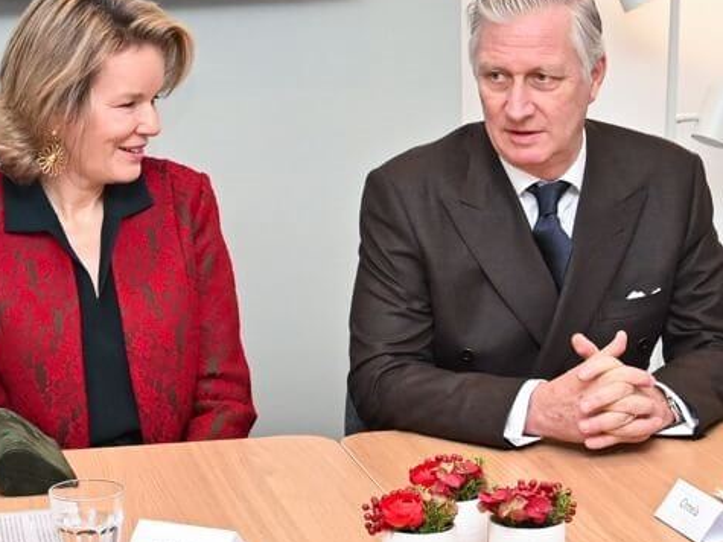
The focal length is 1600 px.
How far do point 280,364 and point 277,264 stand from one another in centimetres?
27

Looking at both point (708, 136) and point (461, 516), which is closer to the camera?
point (461, 516)

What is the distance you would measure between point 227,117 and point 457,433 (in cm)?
163

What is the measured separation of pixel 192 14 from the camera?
4.05 meters

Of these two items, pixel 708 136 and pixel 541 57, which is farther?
pixel 708 136

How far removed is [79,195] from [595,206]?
1001mm

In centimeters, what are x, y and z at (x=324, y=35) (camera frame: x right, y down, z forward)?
(-9, -61, 414)

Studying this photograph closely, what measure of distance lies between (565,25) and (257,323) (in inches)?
58.9

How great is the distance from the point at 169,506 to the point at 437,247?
33.8 inches

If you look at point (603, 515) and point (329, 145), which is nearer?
point (603, 515)

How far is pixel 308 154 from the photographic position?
13.7 feet

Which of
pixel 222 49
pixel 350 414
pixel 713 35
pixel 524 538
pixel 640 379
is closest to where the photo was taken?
pixel 524 538

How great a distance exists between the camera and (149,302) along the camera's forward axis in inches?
123

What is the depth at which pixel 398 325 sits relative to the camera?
3000mm

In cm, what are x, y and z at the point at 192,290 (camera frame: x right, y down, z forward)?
(-34, 4, 318)

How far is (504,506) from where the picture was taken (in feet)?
6.85

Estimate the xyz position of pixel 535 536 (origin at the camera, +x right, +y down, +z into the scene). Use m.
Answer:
(0.22, 0.34, 2.05)

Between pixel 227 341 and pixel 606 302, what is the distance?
0.75m

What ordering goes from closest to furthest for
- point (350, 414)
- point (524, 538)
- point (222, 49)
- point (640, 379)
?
point (524, 538), point (640, 379), point (350, 414), point (222, 49)

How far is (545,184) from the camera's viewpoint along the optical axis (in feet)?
10.2

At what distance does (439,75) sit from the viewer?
13.8 ft

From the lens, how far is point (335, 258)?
4.26 m

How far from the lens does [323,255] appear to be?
4251 millimetres
